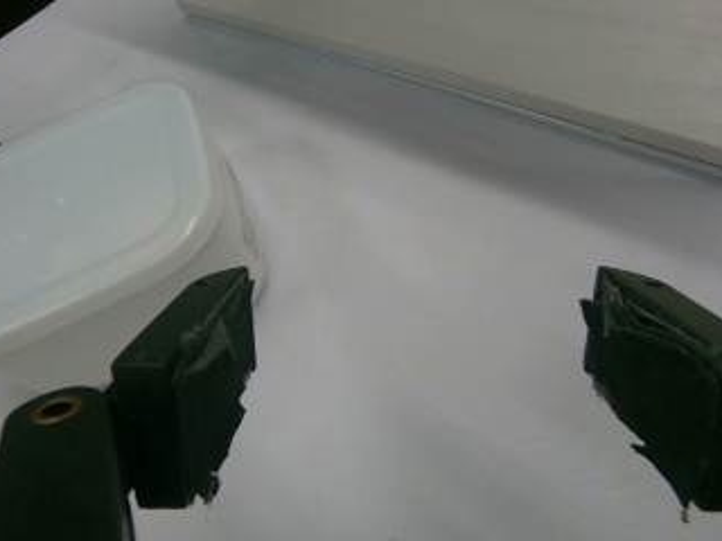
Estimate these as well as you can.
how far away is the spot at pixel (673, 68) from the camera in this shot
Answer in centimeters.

21.8 cm

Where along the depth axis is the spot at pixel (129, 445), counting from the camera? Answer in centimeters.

6.9 cm

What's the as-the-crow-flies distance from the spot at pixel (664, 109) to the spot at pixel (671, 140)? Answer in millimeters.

16 mm

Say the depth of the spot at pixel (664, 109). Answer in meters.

0.208 m

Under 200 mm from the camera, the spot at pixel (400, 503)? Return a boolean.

true

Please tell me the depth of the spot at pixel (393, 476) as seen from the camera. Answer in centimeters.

17.6 cm

